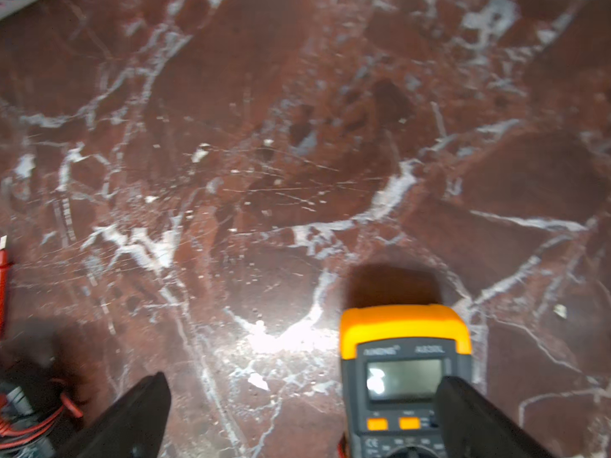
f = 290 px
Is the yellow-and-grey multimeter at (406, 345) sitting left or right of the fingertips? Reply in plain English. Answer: Right, no doubt.
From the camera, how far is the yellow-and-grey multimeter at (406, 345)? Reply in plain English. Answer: The depth is 6 inches.
